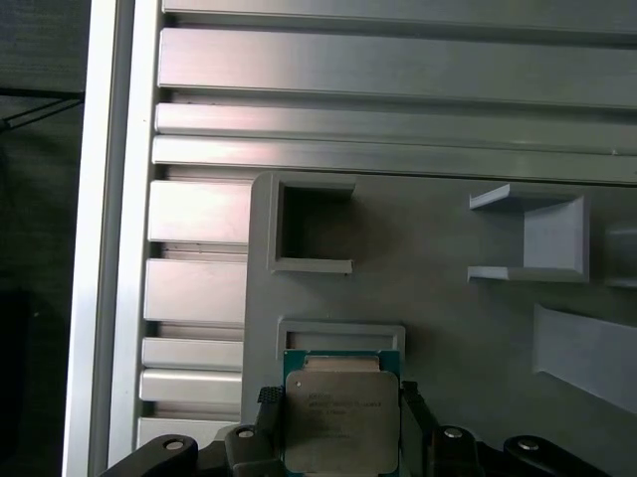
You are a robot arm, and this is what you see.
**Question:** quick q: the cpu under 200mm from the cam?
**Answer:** Yes

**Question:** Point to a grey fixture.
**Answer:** column 449, row 328

